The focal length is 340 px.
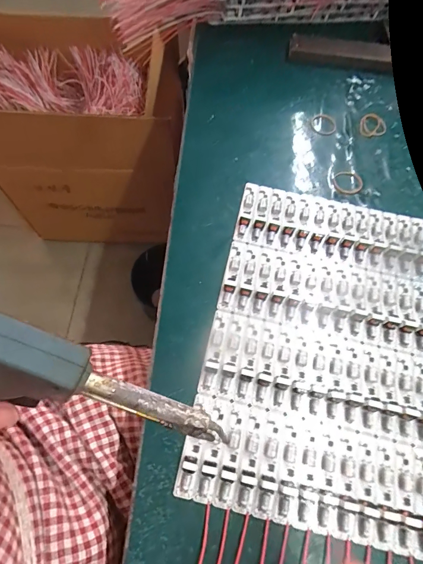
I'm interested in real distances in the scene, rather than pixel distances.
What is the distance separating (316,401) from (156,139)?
63.7 centimetres

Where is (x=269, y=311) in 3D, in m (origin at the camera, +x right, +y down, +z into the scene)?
(0.053, 0.028, 0.312)

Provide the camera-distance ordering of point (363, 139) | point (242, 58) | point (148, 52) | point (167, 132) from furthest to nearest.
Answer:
point (148, 52) > point (167, 132) > point (242, 58) > point (363, 139)

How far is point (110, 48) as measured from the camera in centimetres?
86.7

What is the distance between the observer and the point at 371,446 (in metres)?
0.271

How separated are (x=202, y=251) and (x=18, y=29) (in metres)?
0.909

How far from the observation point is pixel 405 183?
1.239 ft

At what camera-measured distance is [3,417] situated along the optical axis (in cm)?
20.9

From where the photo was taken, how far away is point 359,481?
10.29 inches

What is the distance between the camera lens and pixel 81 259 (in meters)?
1.178

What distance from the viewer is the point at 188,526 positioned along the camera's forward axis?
248 mm

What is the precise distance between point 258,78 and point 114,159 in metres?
0.442

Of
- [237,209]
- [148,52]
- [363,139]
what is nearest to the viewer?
[237,209]

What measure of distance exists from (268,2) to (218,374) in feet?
1.597

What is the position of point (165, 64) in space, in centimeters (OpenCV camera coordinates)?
(-10.5, -49.6, 77.4)

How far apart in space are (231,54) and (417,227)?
33.3 cm

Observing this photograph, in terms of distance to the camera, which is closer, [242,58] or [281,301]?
[281,301]

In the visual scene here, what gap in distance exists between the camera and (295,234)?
34.3 centimetres

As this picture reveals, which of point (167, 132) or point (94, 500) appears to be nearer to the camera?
point (94, 500)

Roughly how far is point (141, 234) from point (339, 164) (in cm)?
75.7

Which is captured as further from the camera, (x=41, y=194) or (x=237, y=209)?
(x=41, y=194)

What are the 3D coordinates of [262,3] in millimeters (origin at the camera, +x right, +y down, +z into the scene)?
(69, -373, 455)

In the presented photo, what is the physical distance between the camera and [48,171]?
840 millimetres
